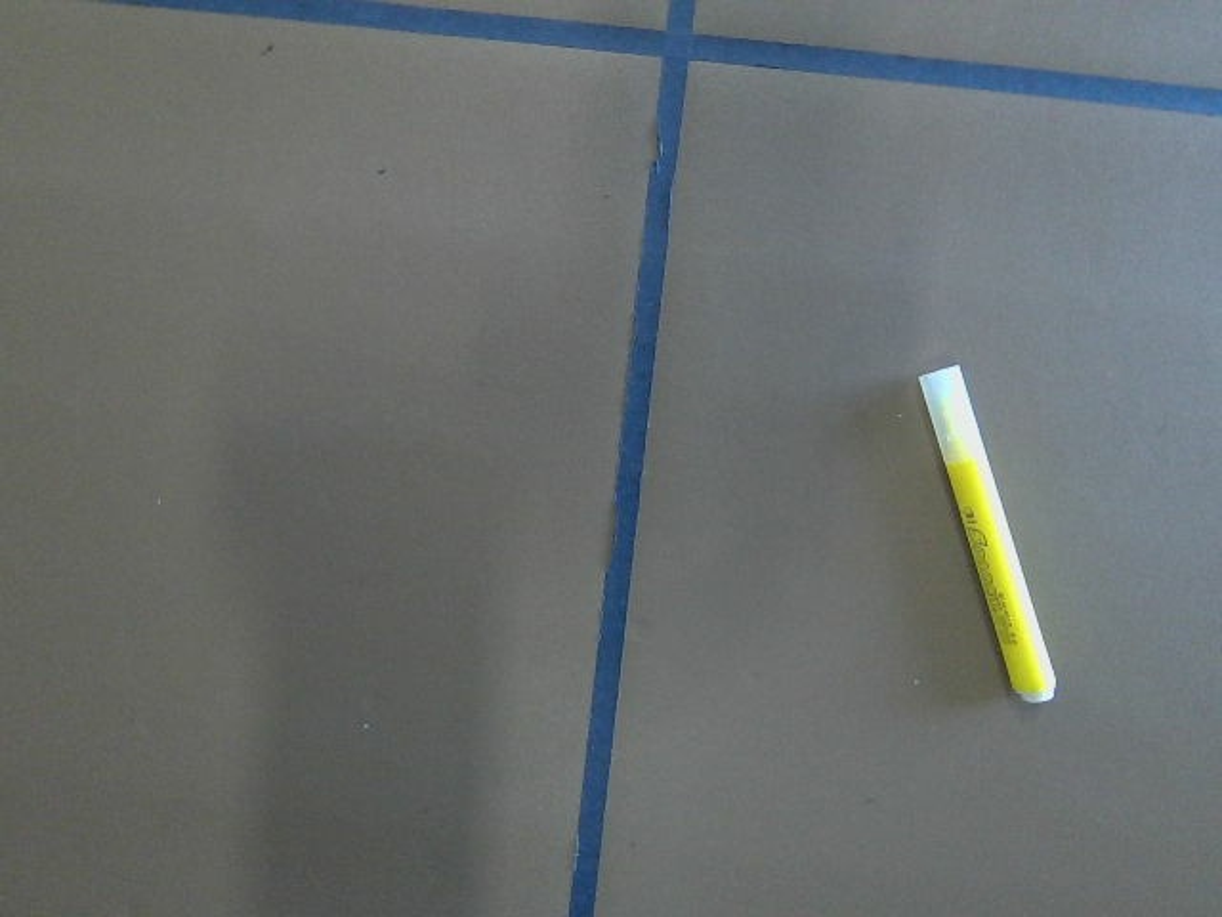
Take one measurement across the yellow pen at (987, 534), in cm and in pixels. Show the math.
Real size ≈ 13.0 cm
Edge pixels: (938, 372), (1039, 701)
Size in the image = √((1039 - 938)² + (701 - 372)²) = 344 px
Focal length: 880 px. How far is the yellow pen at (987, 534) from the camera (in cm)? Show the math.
Distance from the camera = focal length · real size / size in the image = 880 · 13.0 / 344 = 33.3 cm
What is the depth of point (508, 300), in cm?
34.4
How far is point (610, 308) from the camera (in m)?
0.344
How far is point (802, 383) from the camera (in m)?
0.343
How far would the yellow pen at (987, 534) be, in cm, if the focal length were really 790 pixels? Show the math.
Distance from the camera = focal length · real size / size in the image = 790 · 13.0 / 344 = 29.9 cm
